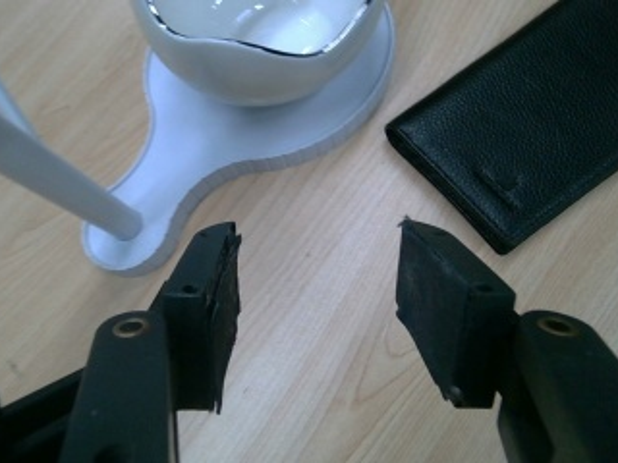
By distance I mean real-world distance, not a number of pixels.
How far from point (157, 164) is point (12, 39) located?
211 mm

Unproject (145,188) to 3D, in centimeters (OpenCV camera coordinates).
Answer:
(-10.1, -2.7, 25.1)

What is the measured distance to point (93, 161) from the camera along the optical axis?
11.01 inches

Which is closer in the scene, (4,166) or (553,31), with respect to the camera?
(4,166)

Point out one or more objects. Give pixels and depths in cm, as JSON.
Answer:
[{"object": "wallet", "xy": [562, 107], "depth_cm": 23.2}, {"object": "bowl", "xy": [253, 49], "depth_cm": 18.3}]

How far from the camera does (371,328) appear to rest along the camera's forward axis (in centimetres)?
21.9

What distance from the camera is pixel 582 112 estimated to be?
0.230 m

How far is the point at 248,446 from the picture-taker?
8.18 inches

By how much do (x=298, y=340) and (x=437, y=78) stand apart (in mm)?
180

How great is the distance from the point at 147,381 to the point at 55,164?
156 mm

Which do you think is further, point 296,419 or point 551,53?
point 551,53

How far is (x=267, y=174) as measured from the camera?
0.258 m

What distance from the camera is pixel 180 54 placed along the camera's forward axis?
193 mm

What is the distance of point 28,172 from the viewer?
0.542 ft

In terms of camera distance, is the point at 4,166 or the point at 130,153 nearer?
the point at 4,166

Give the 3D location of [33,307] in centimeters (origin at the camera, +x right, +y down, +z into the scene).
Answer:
(-17.3, 4.8, 24.9)

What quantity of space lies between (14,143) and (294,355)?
0.160 metres

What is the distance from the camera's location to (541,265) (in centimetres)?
22.0
